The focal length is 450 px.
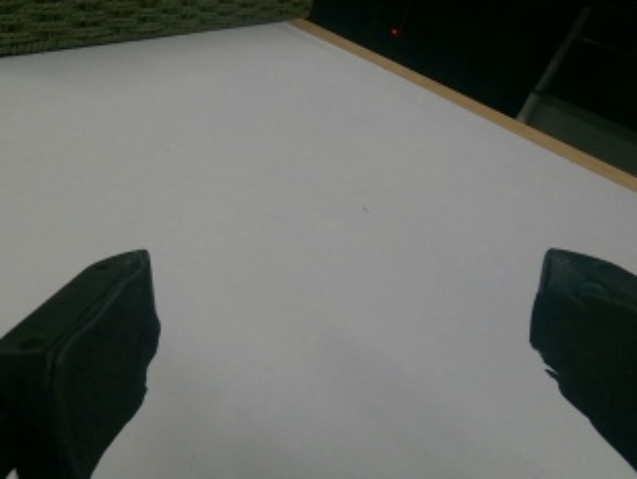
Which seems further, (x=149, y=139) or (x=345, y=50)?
(x=345, y=50)

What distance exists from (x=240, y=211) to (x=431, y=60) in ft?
5.554

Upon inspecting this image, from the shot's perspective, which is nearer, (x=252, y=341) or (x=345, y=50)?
(x=252, y=341)

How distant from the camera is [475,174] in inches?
13.27

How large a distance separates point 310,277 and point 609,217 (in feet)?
0.826

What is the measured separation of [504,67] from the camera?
1.544 m

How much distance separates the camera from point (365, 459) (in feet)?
0.507

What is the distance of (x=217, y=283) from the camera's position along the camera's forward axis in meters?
0.196

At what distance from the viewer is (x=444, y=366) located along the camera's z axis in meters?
0.194

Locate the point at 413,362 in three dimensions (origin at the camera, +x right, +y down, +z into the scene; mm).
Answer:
(40, 52, 191)

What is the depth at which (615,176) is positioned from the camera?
42.3cm

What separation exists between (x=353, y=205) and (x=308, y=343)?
107 mm

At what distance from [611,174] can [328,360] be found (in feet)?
1.242

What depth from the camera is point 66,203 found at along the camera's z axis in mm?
210

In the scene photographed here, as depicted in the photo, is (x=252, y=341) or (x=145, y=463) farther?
(x=252, y=341)

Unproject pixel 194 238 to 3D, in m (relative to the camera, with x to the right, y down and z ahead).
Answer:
(-0.060, 0.000, 0.214)

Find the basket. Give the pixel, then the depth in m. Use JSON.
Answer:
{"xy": [73, 19], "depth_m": 0.323}

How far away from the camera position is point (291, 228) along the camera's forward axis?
0.780 ft
